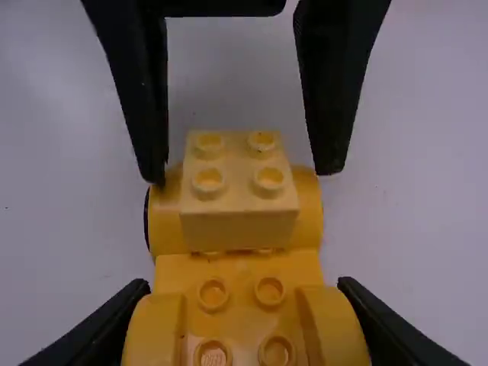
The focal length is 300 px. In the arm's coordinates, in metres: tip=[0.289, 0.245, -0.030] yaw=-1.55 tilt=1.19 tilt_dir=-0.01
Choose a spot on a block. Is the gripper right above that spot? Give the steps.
Block: at (239, 205)
Going straight down, the gripper lands at: (247, 296)
Gap right in the image ≈ -0.004 m
Gap up in the image ≈ 0.012 m
Image right, in the arm's axes = (cos(yaw), sin(yaw)) = (cos(-1.55), sin(-1.55)) = (0.021, -1.000)
Image up, in the arm's axes = (-sin(yaw), cos(yaw)) = (1.000, 0.021)
Move = gap right · image right + gap up · image up = -0.004 · (0.021, -1.000) + 0.012 · (1.000, 0.021) = (0.012, 0.004) m
Target = tip + move = (0.289, 0.245) + (0.012, 0.004) = (0.301, 0.249) m
Distance to move = √(0.012² + 0.004²) = 0.013 m
Lined up (within 0.02 m)? 0.013 < 0.02, so yes
